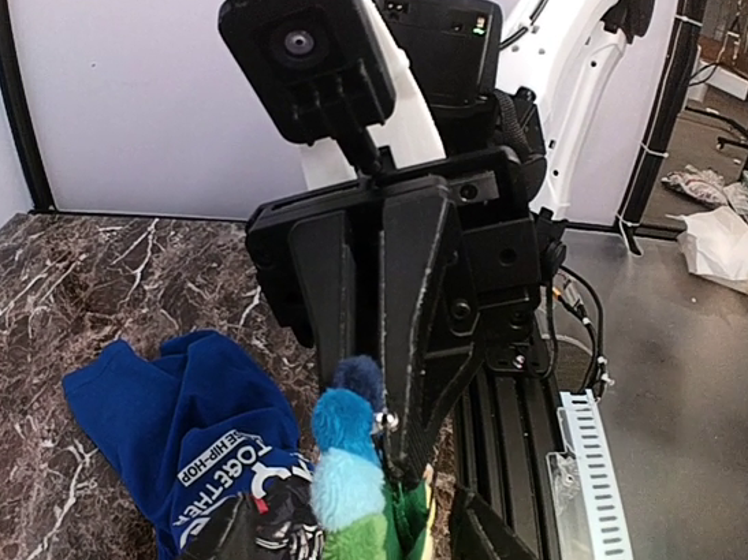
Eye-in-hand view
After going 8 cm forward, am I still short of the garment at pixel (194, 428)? yes
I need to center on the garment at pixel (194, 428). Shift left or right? left
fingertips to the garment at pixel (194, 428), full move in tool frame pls left by 11.5 cm, down by 17.2 cm, forward by 20.8 cm
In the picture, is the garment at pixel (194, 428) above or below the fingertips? above
